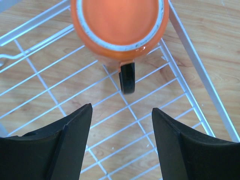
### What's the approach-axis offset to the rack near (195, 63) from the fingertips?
4 cm

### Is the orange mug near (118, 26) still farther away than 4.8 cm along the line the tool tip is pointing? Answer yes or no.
No

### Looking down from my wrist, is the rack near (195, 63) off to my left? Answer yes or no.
No

